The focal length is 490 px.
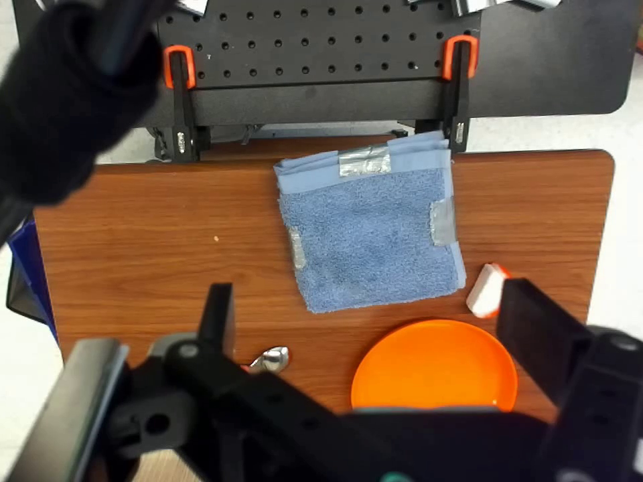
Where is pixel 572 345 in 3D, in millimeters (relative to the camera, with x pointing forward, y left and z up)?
(131, -64, -27)

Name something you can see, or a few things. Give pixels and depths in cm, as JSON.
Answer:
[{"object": "table", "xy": [157, 248], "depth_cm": 51.2}]

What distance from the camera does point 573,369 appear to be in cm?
13.0

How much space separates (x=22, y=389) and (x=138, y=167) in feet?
4.100

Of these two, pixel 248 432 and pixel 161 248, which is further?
pixel 161 248

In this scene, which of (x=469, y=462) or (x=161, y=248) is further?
(x=161, y=248)

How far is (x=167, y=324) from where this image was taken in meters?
0.541

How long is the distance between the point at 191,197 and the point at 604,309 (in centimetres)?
139.4

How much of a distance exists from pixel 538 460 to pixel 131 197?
478 millimetres

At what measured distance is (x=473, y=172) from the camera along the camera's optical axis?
0.511m

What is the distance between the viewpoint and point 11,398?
1.399 meters

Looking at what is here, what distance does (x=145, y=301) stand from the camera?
1.741 feet

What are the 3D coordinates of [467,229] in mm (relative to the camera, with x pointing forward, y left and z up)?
(529, -152, 12)

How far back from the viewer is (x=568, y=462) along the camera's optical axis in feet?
0.249

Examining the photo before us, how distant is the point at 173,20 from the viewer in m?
0.452

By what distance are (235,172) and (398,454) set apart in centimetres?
43.8

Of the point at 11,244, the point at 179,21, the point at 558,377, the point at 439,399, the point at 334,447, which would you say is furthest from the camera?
the point at 11,244

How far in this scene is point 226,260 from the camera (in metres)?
0.520
